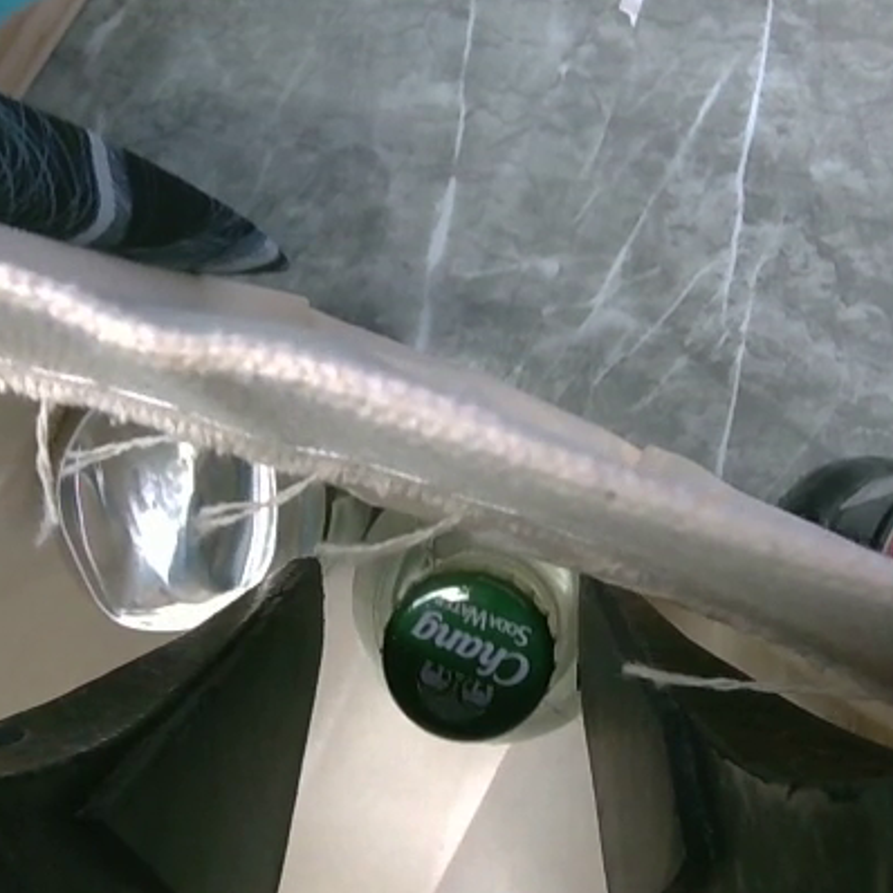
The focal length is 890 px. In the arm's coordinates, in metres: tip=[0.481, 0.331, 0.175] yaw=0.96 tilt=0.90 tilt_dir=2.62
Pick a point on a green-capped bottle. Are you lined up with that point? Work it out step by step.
Green-capped bottle: pixel (467, 624)
Where the gripper would land if it went straight down: (445, 583)
Gap right in the image ≈ 0.006 m
Gap up in the image ≈ -0.005 m
Image right, in the arm's axes = (cos(yaw), sin(yaw)) = (cos(0.96), sin(0.96)) = (0.574, 0.819)
Image up, in the arm's axes = (-sin(yaw), cos(yaw)) = (-0.819, 0.574)
Move = gap right · image right + gap up · image up = 0.006 · (0.574, 0.819) + (-0.005) · (-0.819, 0.574) = (0.008, 0.002) m
Target = tip + move = (0.481, 0.331) + (0.008, 0.002) = (0.489, 0.333) m
Length of the move = √(0.008² + 0.002²) = 0.008 m
Lined up (within 0.02 m)? 0.008 < 0.02, so yes
